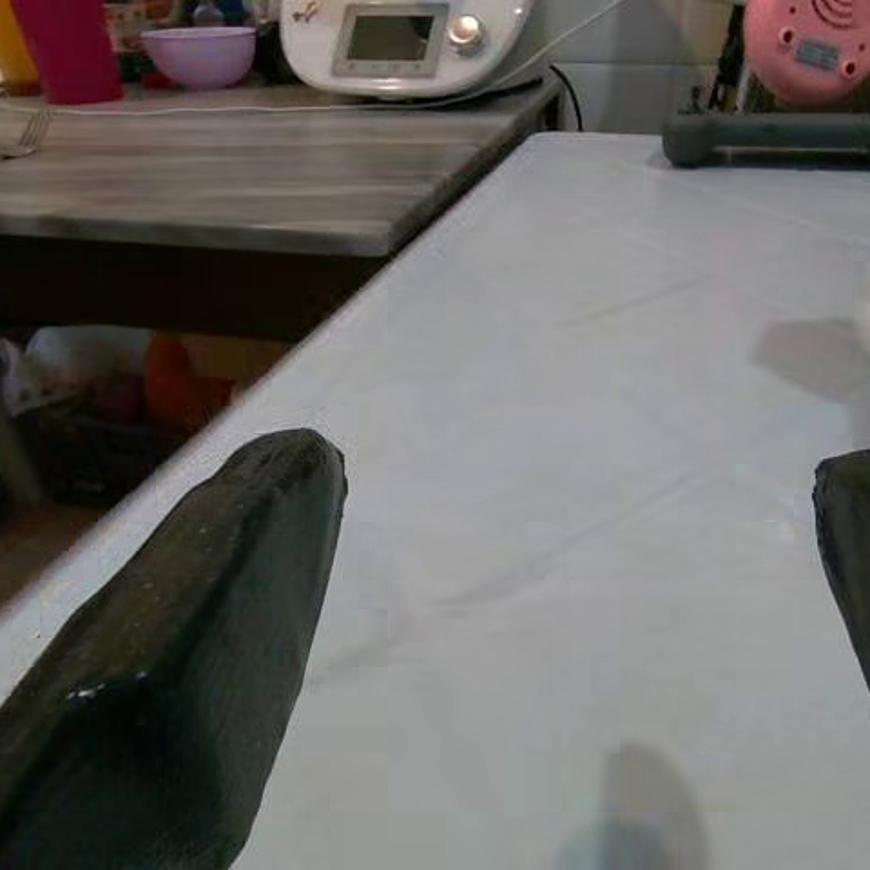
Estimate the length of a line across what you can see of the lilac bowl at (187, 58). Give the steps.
Real size ≈ 12.0 cm
Edge pixels: (151, 58), (252, 58)
Size in pixels = 252 - 151 = 101 px
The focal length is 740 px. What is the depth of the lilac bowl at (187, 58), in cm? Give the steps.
Distance = focal length * real size / size in pixels = 740 * 12.0 / 101 = 87.9 cm
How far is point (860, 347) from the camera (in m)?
0.293
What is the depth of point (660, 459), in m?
0.226
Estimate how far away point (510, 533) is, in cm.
19.7
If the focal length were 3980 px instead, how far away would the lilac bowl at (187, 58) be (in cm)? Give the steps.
Distance = focal length * real size / size in pixels = 3980 * 12.0 / 101 = 472.9 cm
